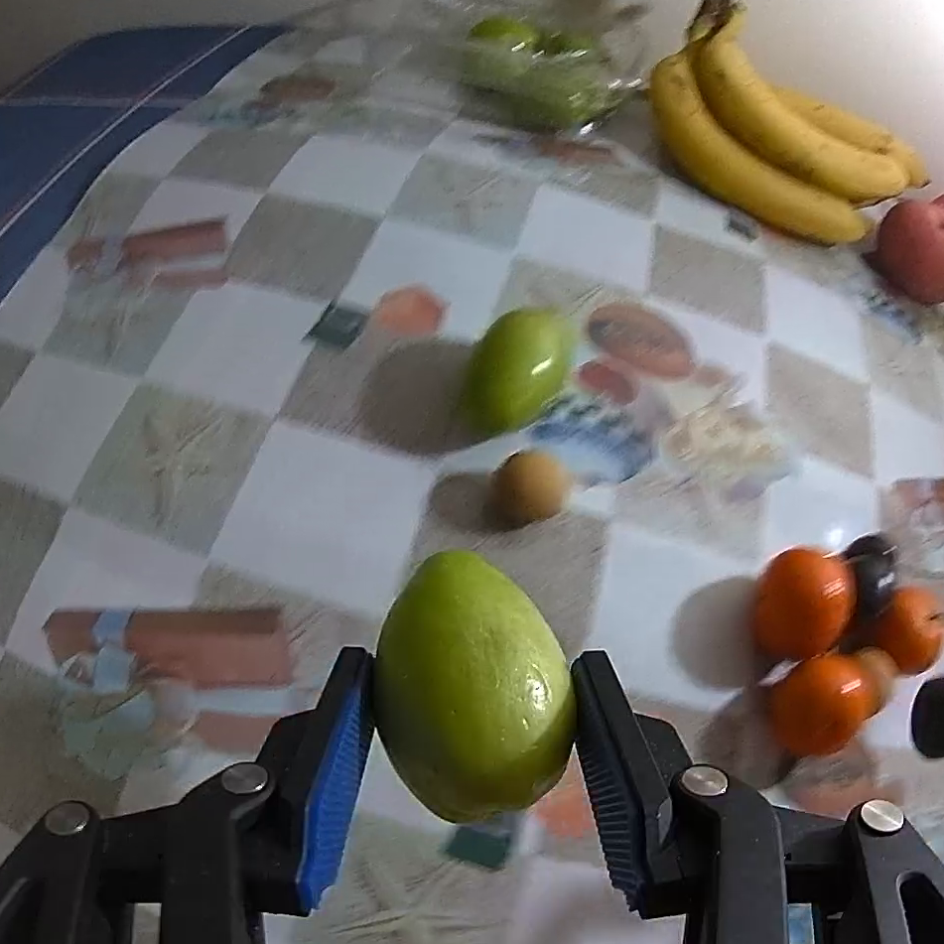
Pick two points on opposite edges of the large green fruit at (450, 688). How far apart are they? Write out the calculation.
Physical size ≈ 3.6 cm
Edges: (374, 709), (563, 658)
Size in the image = √((563 − 374)² + (709 − 658)²) = 196 px
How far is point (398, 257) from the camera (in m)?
0.265
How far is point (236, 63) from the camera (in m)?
0.353
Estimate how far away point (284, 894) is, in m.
0.064
